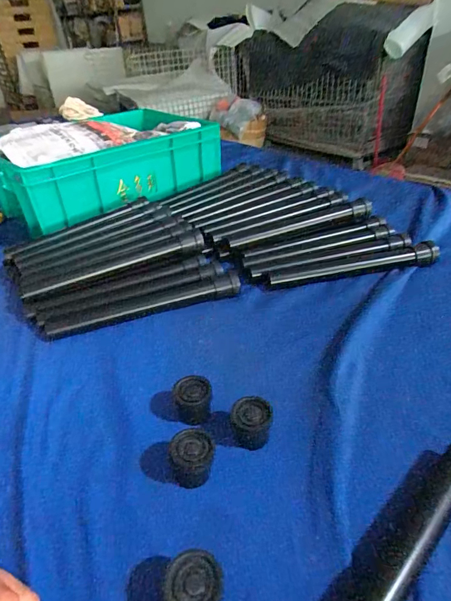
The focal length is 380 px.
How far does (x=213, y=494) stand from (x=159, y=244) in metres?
0.360

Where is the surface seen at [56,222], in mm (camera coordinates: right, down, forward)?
(-294, -135, 666)

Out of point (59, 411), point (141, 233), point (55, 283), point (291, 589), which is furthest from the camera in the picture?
point (141, 233)

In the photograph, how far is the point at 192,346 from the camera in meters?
0.447

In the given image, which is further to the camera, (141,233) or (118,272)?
(141,233)

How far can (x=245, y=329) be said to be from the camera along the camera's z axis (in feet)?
1.523

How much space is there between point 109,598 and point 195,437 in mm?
115

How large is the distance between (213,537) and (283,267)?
365mm

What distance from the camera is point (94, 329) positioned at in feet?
1.568

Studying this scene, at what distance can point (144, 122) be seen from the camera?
3.067ft

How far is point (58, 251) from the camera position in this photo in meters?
0.567

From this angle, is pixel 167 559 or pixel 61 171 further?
pixel 61 171

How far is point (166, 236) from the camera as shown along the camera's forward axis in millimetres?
575

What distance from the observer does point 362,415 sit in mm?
352

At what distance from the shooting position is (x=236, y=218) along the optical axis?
2.086 feet

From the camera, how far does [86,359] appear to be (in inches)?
17.24

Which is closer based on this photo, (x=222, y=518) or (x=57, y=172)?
(x=222, y=518)

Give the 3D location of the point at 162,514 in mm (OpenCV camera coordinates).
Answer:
(-49, 164, 295)

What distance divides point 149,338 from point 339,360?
0.718ft

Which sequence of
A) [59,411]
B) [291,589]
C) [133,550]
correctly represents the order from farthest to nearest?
1. [59,411]
2. [133,550]
3. [291,589]

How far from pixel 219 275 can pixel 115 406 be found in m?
0.228

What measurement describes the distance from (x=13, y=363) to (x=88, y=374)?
0.308ft

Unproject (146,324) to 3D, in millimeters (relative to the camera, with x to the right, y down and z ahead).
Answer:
(-99, 30, 485)
